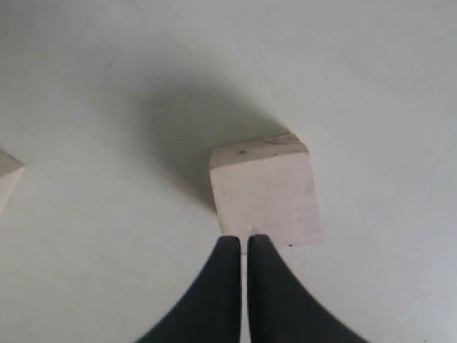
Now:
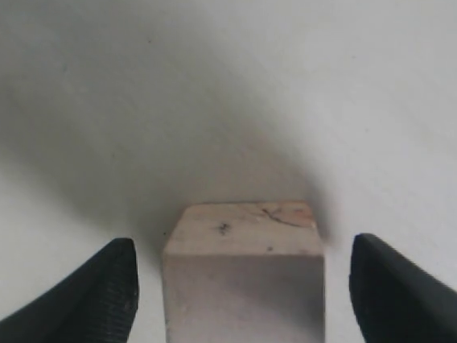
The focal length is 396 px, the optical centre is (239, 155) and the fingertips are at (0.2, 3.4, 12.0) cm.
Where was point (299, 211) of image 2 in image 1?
[288, 137]
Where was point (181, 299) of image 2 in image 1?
[225, 193]
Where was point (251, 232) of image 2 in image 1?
[261, 150]
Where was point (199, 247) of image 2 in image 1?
[230, 161]
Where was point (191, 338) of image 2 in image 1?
[234, 217]
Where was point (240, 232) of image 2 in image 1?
[254, 152]
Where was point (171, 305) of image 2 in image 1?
[219, 198]
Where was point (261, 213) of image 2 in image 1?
[264, 143]
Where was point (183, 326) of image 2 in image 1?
[229, 209]
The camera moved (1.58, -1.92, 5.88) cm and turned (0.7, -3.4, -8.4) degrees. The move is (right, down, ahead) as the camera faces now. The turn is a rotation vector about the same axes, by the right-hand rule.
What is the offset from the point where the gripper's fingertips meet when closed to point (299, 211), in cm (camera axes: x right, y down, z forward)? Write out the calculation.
Match in image 1: (288, 137)
Lens distortion: small
Without the rotation = (288, 137) rotated by (-0.7, 3.4, 8.4) degrees = (314, 151)
Disparity in y = 151 - 211 = -60 px
Pixels from centre = 151 - 155 = -4 px
Depth = (focal length * move down - pixels from centre * move ahead) / disparity = (396 * (-1.92) - (-4) * 5.88) / (-60) = (-760.32 - (-23.52)) / (-60) = -736.8 / (-60) = 12.3 cm
Right of the camera = (x - centre x) * depth / focal length = (299 - 239) * 12.3 / 396 = 1.9 cm
Down from the camera = (y - centre y) * depth / focal length = (211 - 155) * 12.3 / 396 = 1.7 cm
From the fingertips = (right, down, depth) - fingertips = (1.9, 1.7, 12.3) - (0.2, 3.4, 12.0) = (1.7, -1.7, 0.3) cm
Between the fingers? maybe
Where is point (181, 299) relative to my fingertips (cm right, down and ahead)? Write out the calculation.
Match in image 1: (225, 193)
Lens distortion: small
Without the rotation = (225, 193) rotated by (-0.7, 3.4, 8.4) degrees = (243, 197)
Disparity in y = 197 - 299 = -102 px
Pixels from centre = 197 - 155 = 42 px
Depth = (focal length * move down - pixels from centre * move ahead) / disparity = (396 * (-1.92) - 42 * 5.88) / (-102) = (-760.32 - 246.96) / (-102) = -1007.28 / (-102) = 9.9 cm
Right of the camera = (x - centre x) * depth / focal length = (181 - 239) * 9.9 / 396 = -1.5 cm
Down from the camera = (y - centre y) * depth / focal length = (299 - 155) * 9.9 / 396 = 3.6 cm
From the fingertips = (right, down, depth) - fingertips = (-1.5, 3.6, 9.9) - (0.2, 3.4, 12.0) = (-1.7, 0.2, -2.1) cm
Between the fingers? yes
